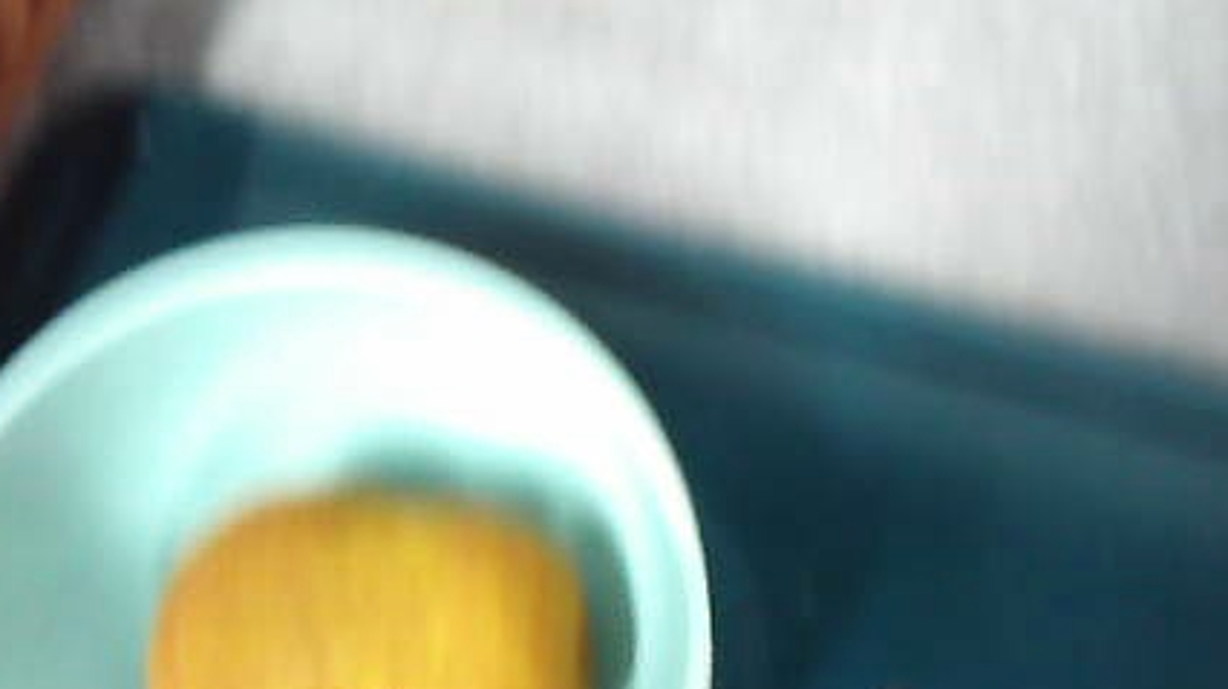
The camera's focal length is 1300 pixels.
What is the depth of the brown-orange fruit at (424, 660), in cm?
20.0
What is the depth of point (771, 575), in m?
0.23
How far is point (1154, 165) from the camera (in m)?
0.24
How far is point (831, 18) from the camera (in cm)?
25.4
